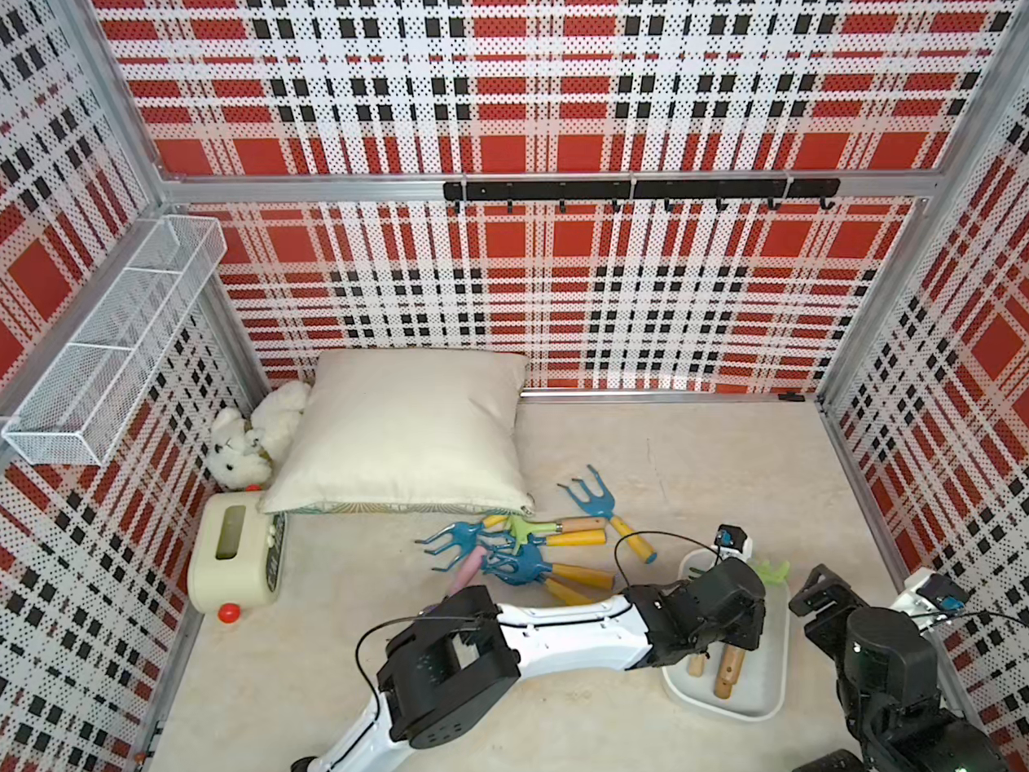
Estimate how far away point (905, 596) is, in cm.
62.1
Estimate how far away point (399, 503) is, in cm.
95.3
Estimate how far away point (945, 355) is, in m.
0.94
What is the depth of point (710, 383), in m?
1.28
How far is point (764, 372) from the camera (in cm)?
124.2
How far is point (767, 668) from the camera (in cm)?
87.2
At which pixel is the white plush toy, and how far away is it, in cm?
(243, 446), 105.3 cm
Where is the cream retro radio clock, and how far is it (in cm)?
(236, 551), 89.9 cm
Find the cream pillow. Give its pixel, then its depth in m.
(406, 430), 1.020 m
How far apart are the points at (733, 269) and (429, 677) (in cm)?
88.5
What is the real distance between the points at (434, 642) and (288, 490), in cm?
51.8
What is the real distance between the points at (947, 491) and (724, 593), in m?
0.56
